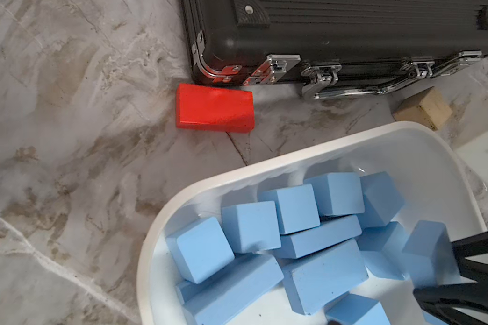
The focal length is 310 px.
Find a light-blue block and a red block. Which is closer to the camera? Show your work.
Light-blue block: pixel (198, 243), depth ≈ 19.6 cm
Red block: pixel (217, 109), depth ≈ 23.7 cm
Compare the depths: 19.6 < 23.7
Closer to the camera: light-blue block
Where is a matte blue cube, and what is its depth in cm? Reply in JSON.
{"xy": [247, 220], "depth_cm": 20.9}
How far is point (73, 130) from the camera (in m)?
0.217
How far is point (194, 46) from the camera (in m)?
0.229
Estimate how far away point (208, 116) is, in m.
0.234
